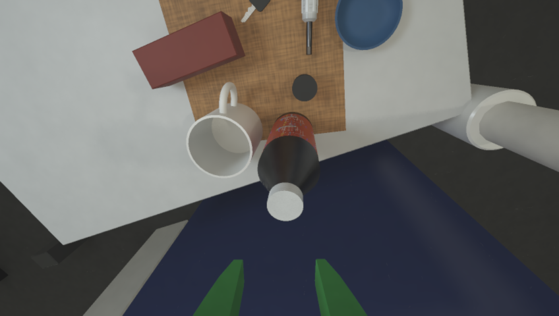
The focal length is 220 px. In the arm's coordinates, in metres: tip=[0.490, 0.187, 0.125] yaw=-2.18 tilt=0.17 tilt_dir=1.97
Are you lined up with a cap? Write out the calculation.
Cap: at (304, 87)
Where the gripper would land: (288, 175)
Error right in the image ≈ 0.016 m
Error up in the image ≈ 0.060 m
Image right, in the arm's axes = (cos(yaw), sin(yaw)) = (cos(-2.18), sin(-2.18)) = (-0.572, -0.820)
Image up, in the arm's axes = (-sin(yaw), cos(yaw)) = (0.820, -0.572)
Move = error right * image right + error up * image up = 0.016 * (-0.572, -0.820) + 0.060 * (0.820, -0.572) = (0.040, -0.047) m
Goal = tip + move = (0.490, 0.187) + (0.040, -0.047) = (0.530, 0.140) m
Length of the move = sqrt(0.040^2 + (-0.047)^2) = 0.062 m
Lined up (within 0.02 m)? 0.062 >= 0.02, so no
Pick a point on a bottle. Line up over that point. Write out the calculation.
Bottle: at (289, 165)
Where the gripper would land: (288, 175)
Error right in the image ≈ 0.000 m
Error up in the image ≈ 0.005 m
Image right, in the arm's axes = (cos(yaw), sin(yaw)) = (cos(-2.18), sin(-2.18)) = (-0.572, -0.820)
Image up, in the arm's axes = (-sin(yaw), cos(yaw)) = (0.820, -0.572)
Move = error right * image right + error up * image up = 0.000 * (-0.572, -0.820) + 0.005 * (0.820, -0.572) = (0.004, -0.003) m
Goal = tip + move = (0.490, 0.187) + (0.004, -0.003) = (0.494, 0.184) m
Length of the move = sqrt(0.004^2 + (-0.003)^2) = 0.005 m
Already lined up (within 0.02 m)? 0.005 < 0.02, so yes
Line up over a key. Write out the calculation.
Key: at (255, 5)
Where the gripper would land: (288, 175)
Error right in the image ≈ -0.055 m
Error up in the image ≈ 0.165 m
Image right, in the arm's axes = (cos(yaw), sin(yaw)) = (cos(-2.18), sin(-2.18)) = (-0.572, -0.820)
Image up, in the arm's axes = (-sin(yaw), cos(yaw)) = (0.820, -0.572)
Move = error right * image right + error up * image up = -0.055 * (-0.572, -0.820) + 0.165 * (0.820, -0.572) = (0.167, -0.049) m
Goal = tip + move = (0.490, 0.187) + (0.167, -0.049) = (0.657, 0.138) m
Length of the move = sqrt(0.167^2 + (-0.049)^2) = 0.174 m
Already lined up (within 0.02 m)? 0.174 >= 0.02, so no
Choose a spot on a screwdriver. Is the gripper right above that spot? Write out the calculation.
Screwdriver: at (309, 18)
Where the gripper would land: (288, 175)
Error right in the image ≈ 0.019 m
Error up in the image ≈ 0.146 m
Image right, in the arm's axes = (cos(yaw), sin(yaw)) = (cos(-2.18), sin(-2.18)) = (-0.572, -0.820)
Image up, in the arm's axes = (-sin(yaw), cos(yaw)) = (0.820, -0.572)
Move = error right * image right + error up * image up = 0.019 * (-0.572, -0.820) + 0.146 * (0.820, -0.572) = (0.109, -0.099) m
Goal = tip + move = (0.490, 0.187) + (0.109, -0.099) = (0.599, 0.088) m
Length of the move = sqrt(0.109^2 + (-0.099)^2) = 0.147 m
Lined up (within 0.02 m)? 0.147 >= 0.02, so no
